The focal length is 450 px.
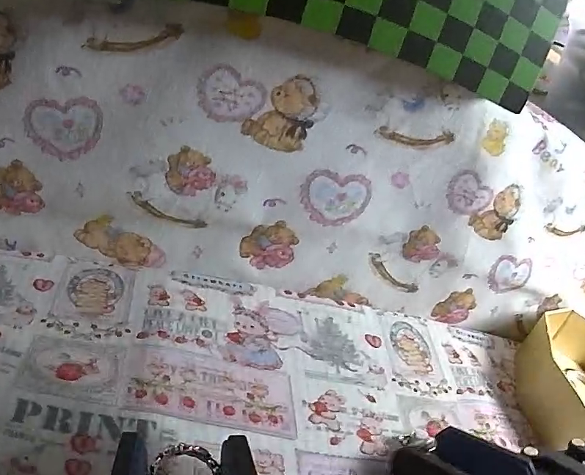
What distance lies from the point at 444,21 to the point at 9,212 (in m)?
0.21

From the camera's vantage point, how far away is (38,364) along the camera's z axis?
15.1cm

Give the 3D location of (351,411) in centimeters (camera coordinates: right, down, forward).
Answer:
(2.9, 7.6, 19.3)

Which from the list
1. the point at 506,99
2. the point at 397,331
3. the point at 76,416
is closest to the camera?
the point at 76,416

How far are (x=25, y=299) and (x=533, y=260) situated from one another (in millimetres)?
290

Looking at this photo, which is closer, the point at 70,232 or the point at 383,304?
the point at 70,232

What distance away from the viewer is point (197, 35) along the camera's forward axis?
167 millimetres

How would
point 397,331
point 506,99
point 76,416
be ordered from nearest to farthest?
point 76,416 → point 506,99 → point 397,331

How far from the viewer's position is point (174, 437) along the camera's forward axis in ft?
0.48

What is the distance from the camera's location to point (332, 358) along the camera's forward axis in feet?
0.71

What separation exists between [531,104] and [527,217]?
0.225 ft

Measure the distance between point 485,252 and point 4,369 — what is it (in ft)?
0.83

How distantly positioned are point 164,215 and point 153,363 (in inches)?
2.89

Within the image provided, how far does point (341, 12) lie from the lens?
151 millimetres

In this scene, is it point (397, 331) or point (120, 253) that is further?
point (397, 331)

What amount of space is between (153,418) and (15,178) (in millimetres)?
130

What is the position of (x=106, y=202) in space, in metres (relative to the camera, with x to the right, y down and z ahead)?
(-0.086, -0.018, 0.201)

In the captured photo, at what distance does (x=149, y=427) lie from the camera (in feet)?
0.48

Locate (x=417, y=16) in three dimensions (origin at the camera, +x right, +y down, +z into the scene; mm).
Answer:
(51, -85, 153)

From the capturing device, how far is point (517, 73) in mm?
170

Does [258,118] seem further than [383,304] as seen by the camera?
No

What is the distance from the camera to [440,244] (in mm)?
245

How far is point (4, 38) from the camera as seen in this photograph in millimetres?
148
